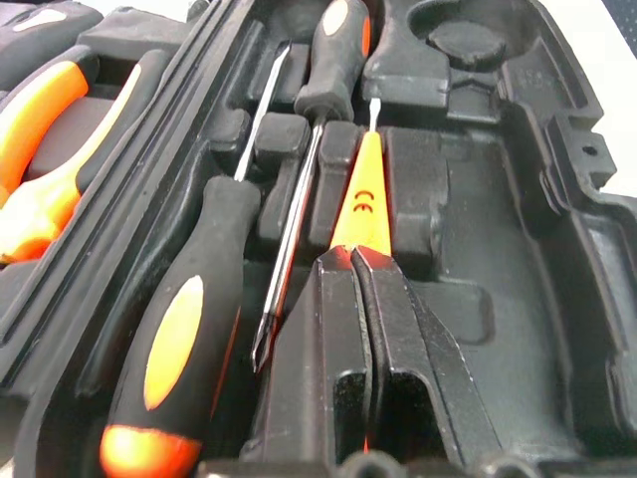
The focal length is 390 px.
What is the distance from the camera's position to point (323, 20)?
179 millimetres

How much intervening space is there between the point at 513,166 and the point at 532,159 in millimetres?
10

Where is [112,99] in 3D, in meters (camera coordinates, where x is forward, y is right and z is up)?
(0.163, -0.087, 0.059)

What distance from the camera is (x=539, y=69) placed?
15.8 centimetres

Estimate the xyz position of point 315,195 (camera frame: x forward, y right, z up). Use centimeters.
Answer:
(12.3, -0.1, 1.4)

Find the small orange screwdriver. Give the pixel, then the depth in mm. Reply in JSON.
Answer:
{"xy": [359, 194], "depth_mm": 122}

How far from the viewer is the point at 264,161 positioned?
0.133 m

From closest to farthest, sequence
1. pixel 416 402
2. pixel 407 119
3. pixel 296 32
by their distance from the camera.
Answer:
1. pixel 416 402
2. pixel 407 119
3. pixel 296 32

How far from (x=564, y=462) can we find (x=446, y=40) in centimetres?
17.1

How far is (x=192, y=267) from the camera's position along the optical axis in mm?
100

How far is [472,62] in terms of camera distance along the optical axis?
17.2cm

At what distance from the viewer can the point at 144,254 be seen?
104mm

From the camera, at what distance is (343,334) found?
0.075m

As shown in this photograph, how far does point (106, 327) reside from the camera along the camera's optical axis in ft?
0.303

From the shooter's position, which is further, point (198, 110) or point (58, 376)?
point (198, 110)

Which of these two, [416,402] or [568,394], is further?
[568,394]

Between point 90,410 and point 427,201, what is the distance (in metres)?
0.100

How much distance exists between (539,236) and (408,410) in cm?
8.8
